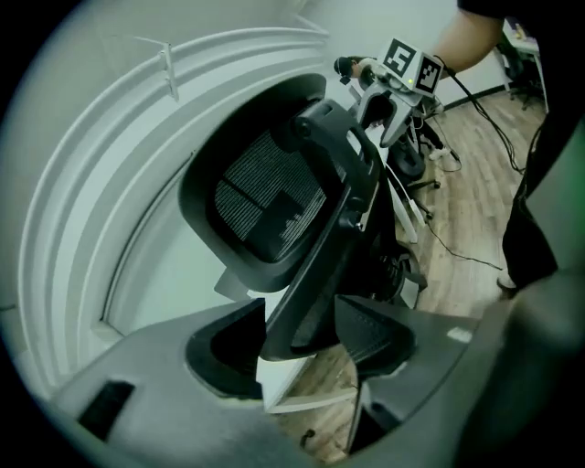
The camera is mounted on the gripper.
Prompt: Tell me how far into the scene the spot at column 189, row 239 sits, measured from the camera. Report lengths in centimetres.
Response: Estimated at 88.5 cm.

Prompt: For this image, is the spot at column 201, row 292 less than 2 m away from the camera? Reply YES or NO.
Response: YES

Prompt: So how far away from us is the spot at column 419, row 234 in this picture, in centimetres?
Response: The camera is 90.9 cm from the spot at column 419, row 234.

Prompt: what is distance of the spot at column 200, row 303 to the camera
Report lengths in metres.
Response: Its depth is about 0.879 m.

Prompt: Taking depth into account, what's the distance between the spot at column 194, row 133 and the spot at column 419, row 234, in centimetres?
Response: Approximately 193.3 cm.

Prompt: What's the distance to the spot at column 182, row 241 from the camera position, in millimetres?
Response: Somewhere near 859 mm.

